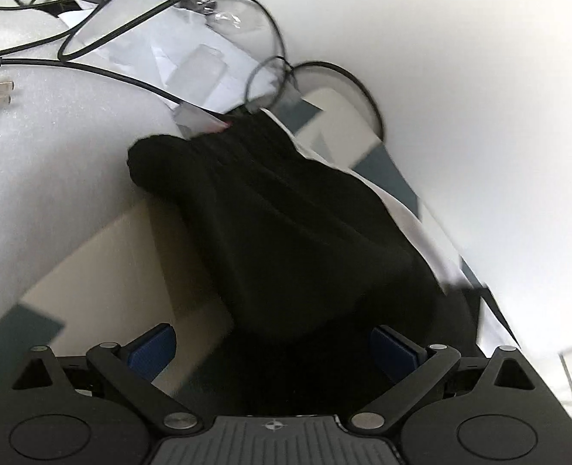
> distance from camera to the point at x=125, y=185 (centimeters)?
The camera is 13.8 cm from the point at x=125, y=185.
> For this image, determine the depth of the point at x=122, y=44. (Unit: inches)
The camera is 7.0 in from the point at x=122, y=44.
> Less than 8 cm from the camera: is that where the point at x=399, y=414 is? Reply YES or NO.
YES.
